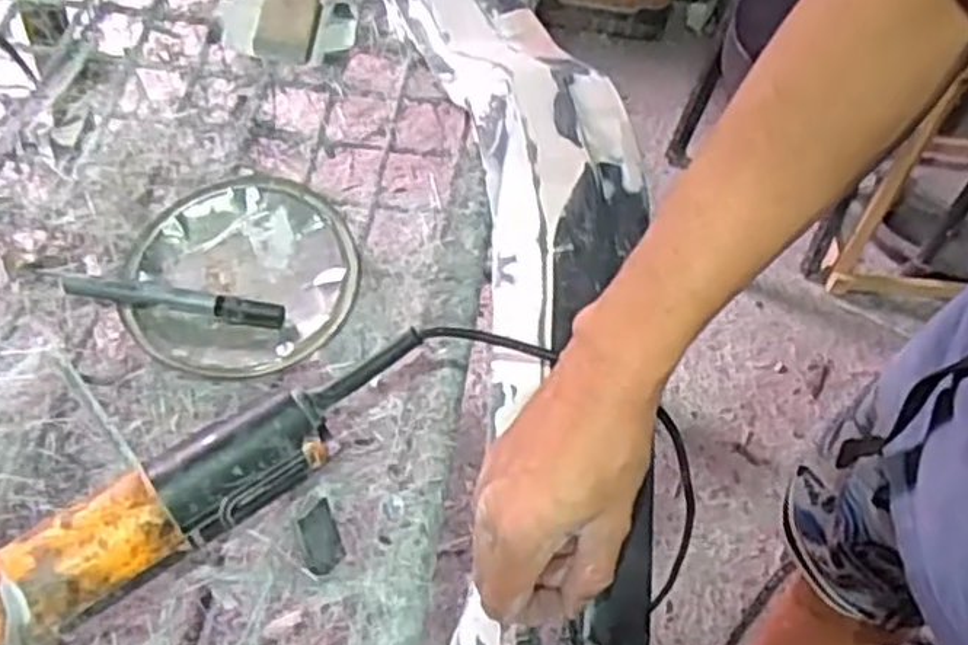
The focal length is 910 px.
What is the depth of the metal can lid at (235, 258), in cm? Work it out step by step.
Opposite edges: (127, 268), (361, 268)
Actual size parallel to the image plane: about 15.7 cm
Size in pixels = 361 - 127 = 234 px
Distance = focal length * actual size / size in pixels = 910 * 15.7 / 234 = 61.1 cm
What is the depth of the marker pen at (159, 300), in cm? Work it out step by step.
Opposite edges: (60, 283), (286, 318)
Actual size parallel to the image plane: about 14.9 cm
Size in pixels = sqrt((286 - 60)^2 + (318 - 283)^2) = 229 px
Distance = focal length * actual size / size in pixels = 910 * 14.9 / 229 = 59.2 cm
